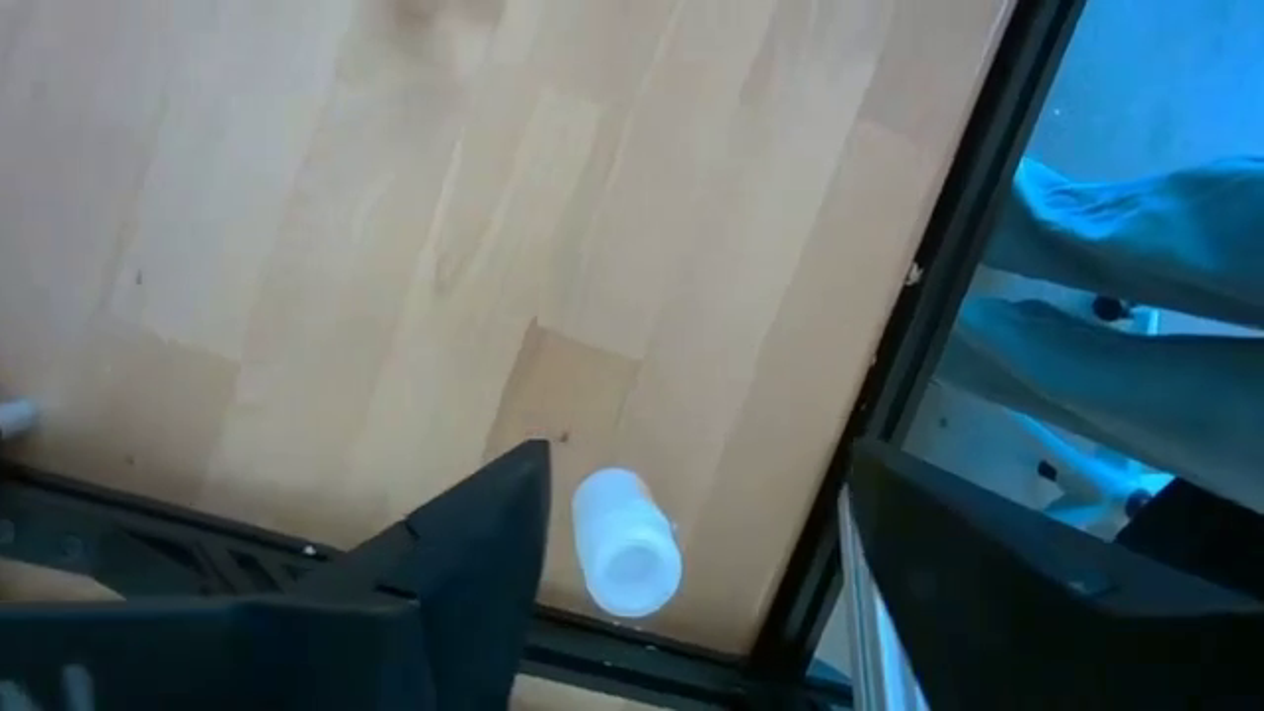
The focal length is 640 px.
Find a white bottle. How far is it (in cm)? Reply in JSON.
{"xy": [625, 544], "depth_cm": 20.9}
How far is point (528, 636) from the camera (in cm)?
25.4
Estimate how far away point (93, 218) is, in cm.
22.0
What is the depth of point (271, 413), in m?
0.24
